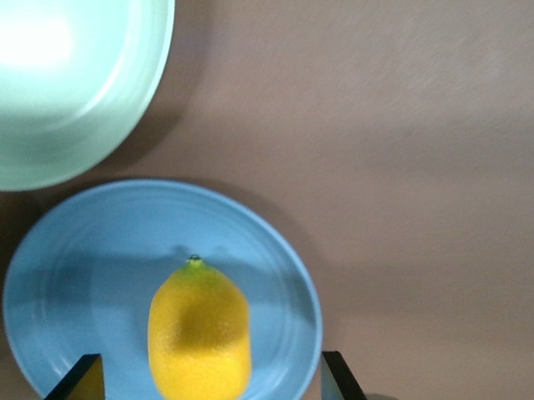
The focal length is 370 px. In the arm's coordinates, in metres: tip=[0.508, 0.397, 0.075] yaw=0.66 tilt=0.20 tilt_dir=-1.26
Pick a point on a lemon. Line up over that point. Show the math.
Lemon: at (200, 360)
Spot straight below the gripper: (217, 335)
Offset right in the picture ~ -0.008 m
Offset up in the picture ~ -0.010 m
Picture right, in the arm's axes = (cos(yaw), sin(yaw)) = (cos(0.66), sin(0.66)) = (0.790, 0.613)
Picture up, in the arm's axes = (-sin(yaw), cos(yaw)) = (-0.613, 0.790)
Move = offset right * picture right + offset up * picture up = -0.008 * (0.790, 0.613) + (-0.010) * (-0.613, 0.790) = (0.000, -0.013) m
Target = tip + move = (0.508, 0.397) + (0.000, -0.013) = (0.508, 0.384) m
Distance to move = sqrt(0.000**2 + (-0.013)**2) = 0.013 m
Already lined up (within 0.02 m)? 0.013 < 0.02, so yes
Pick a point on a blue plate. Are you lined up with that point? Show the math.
Blue plate: at (87, 271)
Spot straight below the gripper: (217, 335)
Offset right in the picture ~ -0.086 m
Offset up in the picture ~ 0.010 m
Picture right, in the arm's axes = (cos(yaw), sin(yaw)) = (cos(0.66), sin(0.66)) = (0.790, 0.613)
Picture up, in the arm's axes = (-sin(yaw), cos(yaw)) = (-0.613, 0.790)
Move = offset right * picture right + offset up * picture up = -0.086 * (0.790, 0.613) + 0.010 * (-0.613, 0.790) = (-0.074, -0.045) m
Target = tip + move = (0.508, 0.397) + (-0.074, -0.045) = (0.434, 0.352) m
Distance to move = sqrt((-0.074)**2 + (-0.045)**2) = 0.087 m
Lined up (within 0.02 m)? 0.087 >= 0.02, so no
